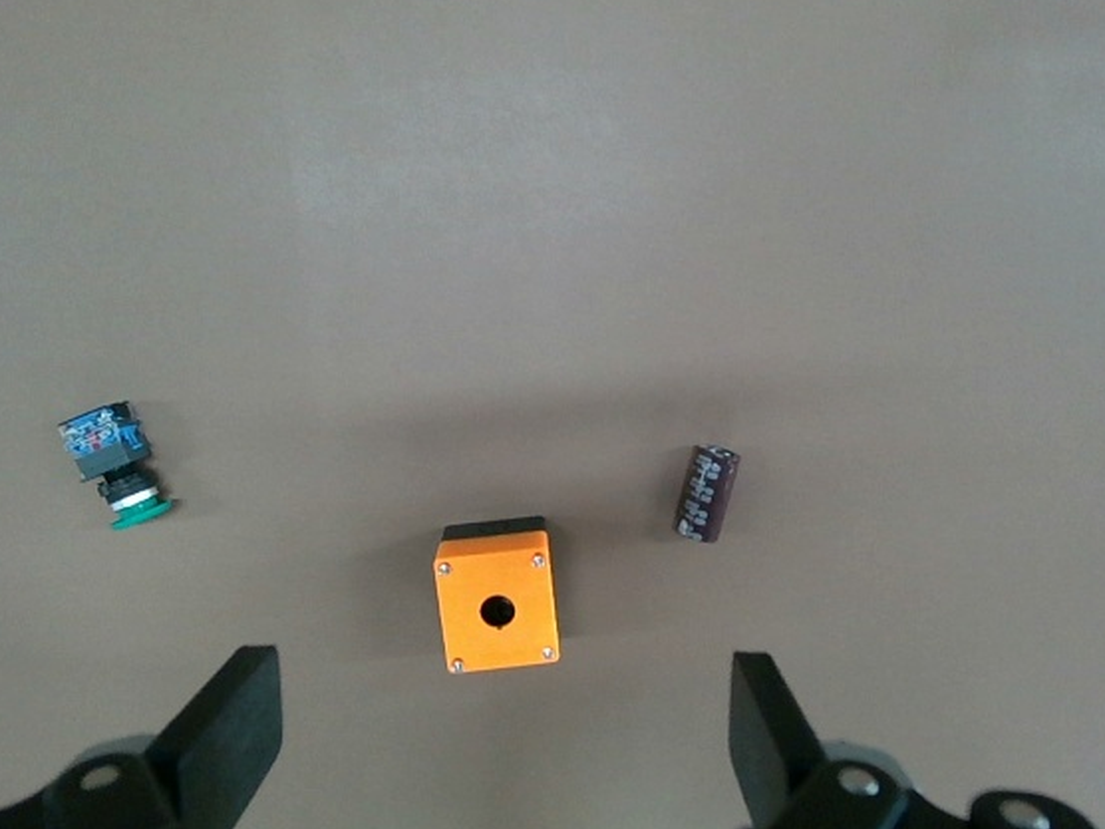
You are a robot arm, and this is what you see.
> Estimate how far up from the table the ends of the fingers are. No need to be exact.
around 37 cm
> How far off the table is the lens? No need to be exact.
around 52 cm
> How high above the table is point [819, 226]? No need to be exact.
around 0 cm
